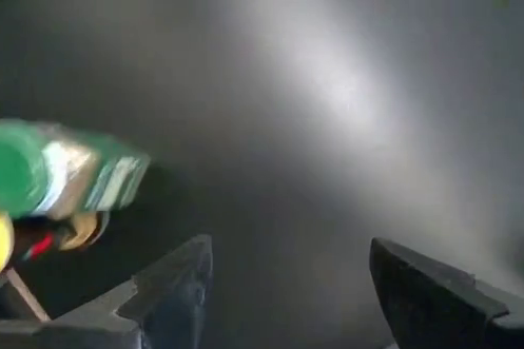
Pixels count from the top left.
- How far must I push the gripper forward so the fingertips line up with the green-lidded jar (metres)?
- 0.058 m
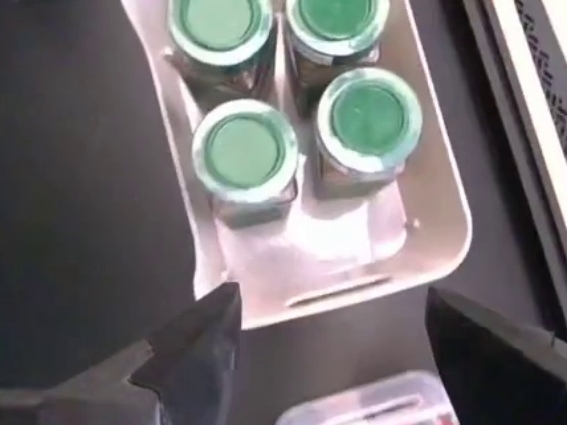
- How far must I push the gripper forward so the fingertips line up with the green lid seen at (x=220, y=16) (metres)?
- 0.107 m
